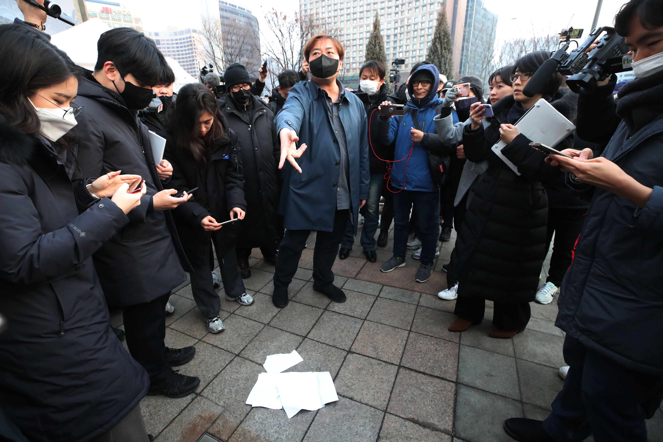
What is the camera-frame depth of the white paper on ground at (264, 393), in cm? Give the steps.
Opposite edges: (245, 402), (281, 402)
Real size across the view: about 23.5 cm
Size in the image = 281 - 245 = 36 px
Focal length: about 330 px
Depth = focal length * real size / size in the image = 330 * 23.5 / 36 = 215.4 cm
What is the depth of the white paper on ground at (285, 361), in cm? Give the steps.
Opposite edges: (263, 366), (302, 358)
Real size across the view: about 29.4 cm
Size in the image = sqrt((302 - 263)^2 + (366 - 358)^2) = 40 px
Depth = focal length * real size / size in the image = 330 * 29.4 / 40 = 242.6 cm
